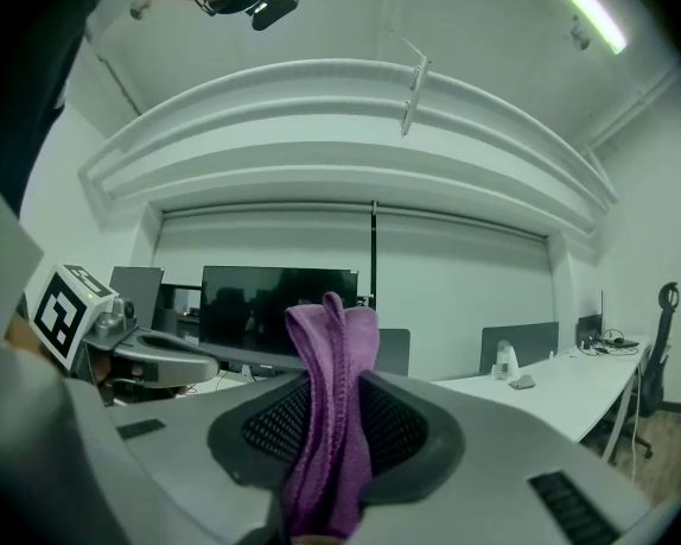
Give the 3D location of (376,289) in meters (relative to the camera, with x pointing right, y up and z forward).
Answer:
(0.214, -0.098, 1.043)

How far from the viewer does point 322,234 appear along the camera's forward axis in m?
1.110

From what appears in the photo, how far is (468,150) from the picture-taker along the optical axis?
3.040 feet

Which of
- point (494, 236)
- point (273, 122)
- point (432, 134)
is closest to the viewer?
point (273, 122)

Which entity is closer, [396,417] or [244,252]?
[396,417]

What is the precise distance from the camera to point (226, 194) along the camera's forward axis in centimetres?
103.1

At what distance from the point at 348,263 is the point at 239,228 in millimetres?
776

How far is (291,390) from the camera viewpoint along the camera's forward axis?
77mm

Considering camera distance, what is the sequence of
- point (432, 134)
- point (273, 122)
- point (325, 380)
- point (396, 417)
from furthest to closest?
1. point (432, 134)
2. point (273, 122)
3. point (325, 380)
4. point (396, 417)

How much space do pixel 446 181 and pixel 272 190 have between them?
112.6 cm

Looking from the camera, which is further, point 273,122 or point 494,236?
point 494,236

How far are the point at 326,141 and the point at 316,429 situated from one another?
1.170m

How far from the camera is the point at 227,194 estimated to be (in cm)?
103.0

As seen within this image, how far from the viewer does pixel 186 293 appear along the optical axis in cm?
110.4

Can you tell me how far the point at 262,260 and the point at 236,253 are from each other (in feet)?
0.656

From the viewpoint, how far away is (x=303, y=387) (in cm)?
8.6

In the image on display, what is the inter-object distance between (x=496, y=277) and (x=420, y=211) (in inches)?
28.80

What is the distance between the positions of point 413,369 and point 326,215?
3.606 ft

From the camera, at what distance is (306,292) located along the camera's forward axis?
0.600 meters

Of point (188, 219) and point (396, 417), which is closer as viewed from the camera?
point (396, 417)

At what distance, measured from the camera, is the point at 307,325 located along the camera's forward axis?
11.3 cm

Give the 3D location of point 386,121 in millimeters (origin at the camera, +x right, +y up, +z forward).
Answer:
(277, 930, 909)

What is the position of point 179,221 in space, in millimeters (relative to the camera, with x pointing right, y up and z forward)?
(-1281, 419, 1132)
